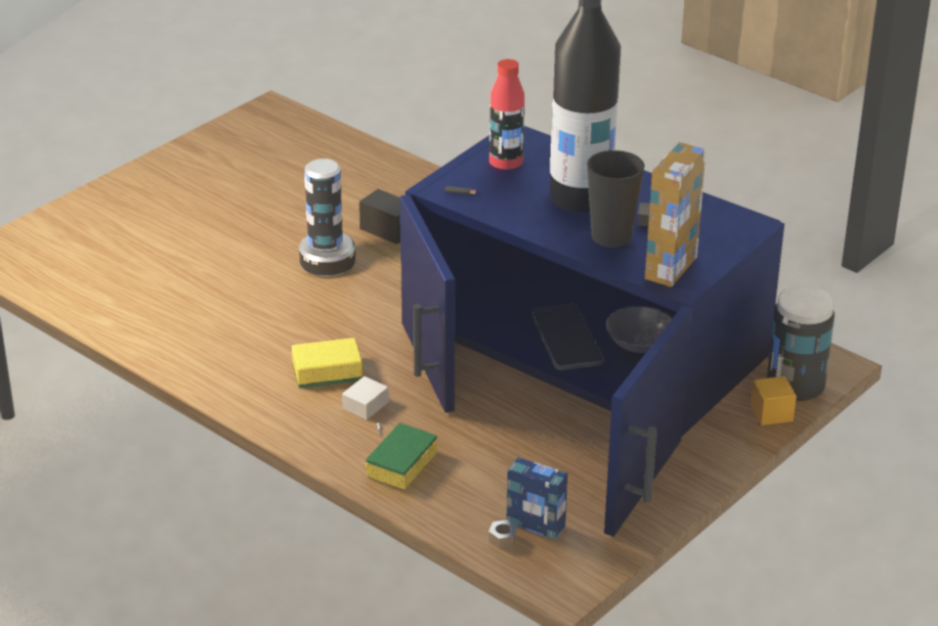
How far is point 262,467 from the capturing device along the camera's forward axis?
393.1 centimetres

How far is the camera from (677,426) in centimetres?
270.3

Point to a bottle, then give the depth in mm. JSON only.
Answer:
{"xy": [582, 103], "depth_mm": 2703}

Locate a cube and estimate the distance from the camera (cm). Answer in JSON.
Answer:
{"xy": [773, 400], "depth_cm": 274.9}

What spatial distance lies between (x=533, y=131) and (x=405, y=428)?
530 millimetres

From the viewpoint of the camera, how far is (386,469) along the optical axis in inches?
104.50

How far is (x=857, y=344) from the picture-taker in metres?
4.28

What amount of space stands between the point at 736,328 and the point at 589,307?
0.906ft

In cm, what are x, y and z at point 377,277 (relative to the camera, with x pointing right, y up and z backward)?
(-13.8, 5.4, -306.6)

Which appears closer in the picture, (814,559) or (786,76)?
(814,559)

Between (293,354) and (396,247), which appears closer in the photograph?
(293,354)

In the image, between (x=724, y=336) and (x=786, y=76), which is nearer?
(x=724, y=336)

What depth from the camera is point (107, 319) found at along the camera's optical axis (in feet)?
9.74

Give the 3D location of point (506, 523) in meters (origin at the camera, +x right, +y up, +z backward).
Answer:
(0.048, -0.267, -2.578)

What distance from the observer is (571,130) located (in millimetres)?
2732

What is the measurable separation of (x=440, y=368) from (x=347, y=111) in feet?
7.87

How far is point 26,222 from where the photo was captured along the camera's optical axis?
3.18 m

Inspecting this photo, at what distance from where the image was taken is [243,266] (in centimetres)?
308.7

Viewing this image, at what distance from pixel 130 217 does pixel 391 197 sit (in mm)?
414
